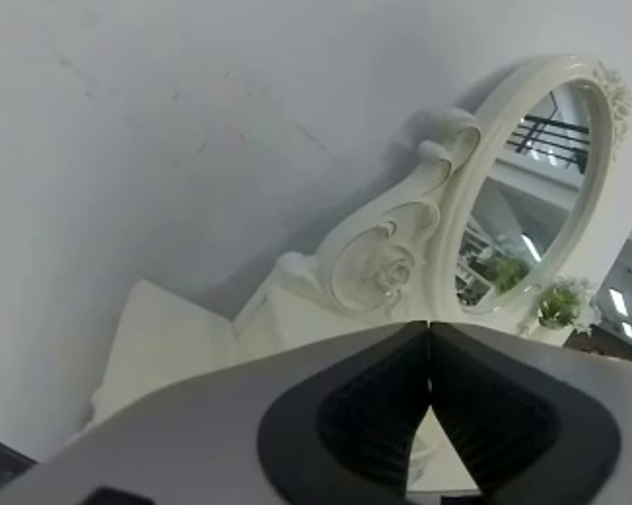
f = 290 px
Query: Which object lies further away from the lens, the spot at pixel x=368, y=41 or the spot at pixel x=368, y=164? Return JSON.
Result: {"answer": "spot at pixel x=368, y=164"}
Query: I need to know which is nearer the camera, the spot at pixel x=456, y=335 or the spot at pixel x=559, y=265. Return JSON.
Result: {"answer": "spot at pixel x=456, y=335"}
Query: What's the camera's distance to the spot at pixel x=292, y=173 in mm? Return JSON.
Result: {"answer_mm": 393}
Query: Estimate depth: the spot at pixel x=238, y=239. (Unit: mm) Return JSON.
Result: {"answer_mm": 417}
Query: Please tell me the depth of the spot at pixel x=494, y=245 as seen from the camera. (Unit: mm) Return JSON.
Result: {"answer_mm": 558}
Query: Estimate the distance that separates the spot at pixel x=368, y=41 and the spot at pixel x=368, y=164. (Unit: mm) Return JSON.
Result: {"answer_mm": 174}
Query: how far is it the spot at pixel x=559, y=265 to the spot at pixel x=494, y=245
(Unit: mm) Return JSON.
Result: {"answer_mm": 225}
